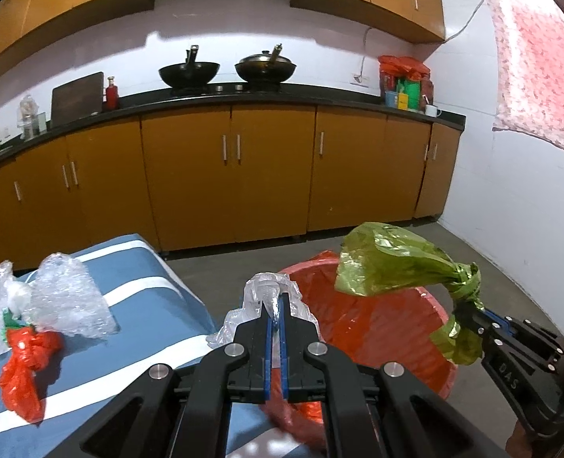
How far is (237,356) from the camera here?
0.231 feet

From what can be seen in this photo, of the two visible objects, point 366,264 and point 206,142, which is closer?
point 366,264

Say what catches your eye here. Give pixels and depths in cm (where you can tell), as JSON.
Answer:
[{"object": "white wall", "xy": [523, 204]}, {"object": "red basket", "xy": [380, 331], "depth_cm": 37.6}, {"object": "blue striped cloth", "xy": [151, 311], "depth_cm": 26.2}, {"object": "crumpled clear plastic bag", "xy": [265, 289]}, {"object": "red plastic scrap", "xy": [26, 363]}]

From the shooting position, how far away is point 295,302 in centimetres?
12.7

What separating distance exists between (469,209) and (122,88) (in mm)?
2408

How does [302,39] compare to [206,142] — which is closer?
[206,142]

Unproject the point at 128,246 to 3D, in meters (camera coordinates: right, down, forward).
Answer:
(-0.279, 0.030, 0.382)

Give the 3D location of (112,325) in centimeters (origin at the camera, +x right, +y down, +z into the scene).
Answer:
(-20.3, 11.3, 22.3)

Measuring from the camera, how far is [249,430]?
6.05 inches

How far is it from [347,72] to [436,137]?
771 mm

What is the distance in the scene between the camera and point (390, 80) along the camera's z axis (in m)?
1.418

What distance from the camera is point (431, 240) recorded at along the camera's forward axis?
4.630 feet

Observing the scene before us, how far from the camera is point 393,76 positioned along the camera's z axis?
1.402 meters

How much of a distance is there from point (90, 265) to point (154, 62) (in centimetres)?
139.5

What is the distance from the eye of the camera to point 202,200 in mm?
1056

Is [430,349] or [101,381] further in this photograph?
[430,349]

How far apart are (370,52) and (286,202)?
55.22 inches

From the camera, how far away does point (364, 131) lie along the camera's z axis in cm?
111.7
